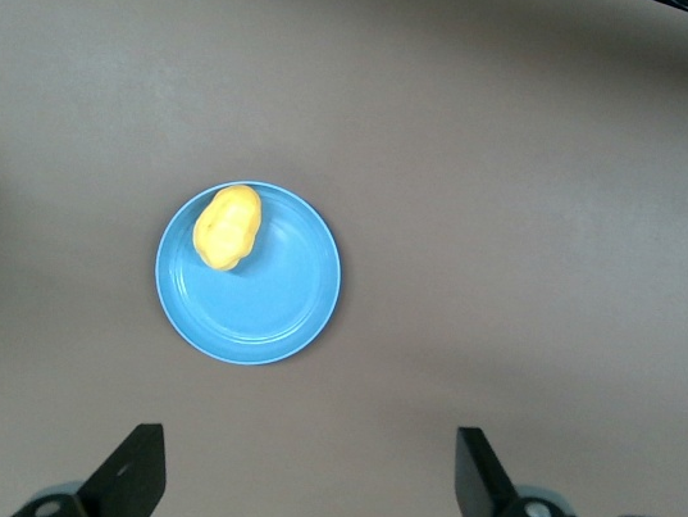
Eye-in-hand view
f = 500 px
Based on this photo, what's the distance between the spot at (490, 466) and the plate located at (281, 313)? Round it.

44 cm

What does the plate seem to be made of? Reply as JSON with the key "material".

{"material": "plastic"}

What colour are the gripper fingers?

The gripper fingers are black.

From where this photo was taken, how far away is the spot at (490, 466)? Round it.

12 cm

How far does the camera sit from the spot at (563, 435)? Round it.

57 cm

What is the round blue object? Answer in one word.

Plate

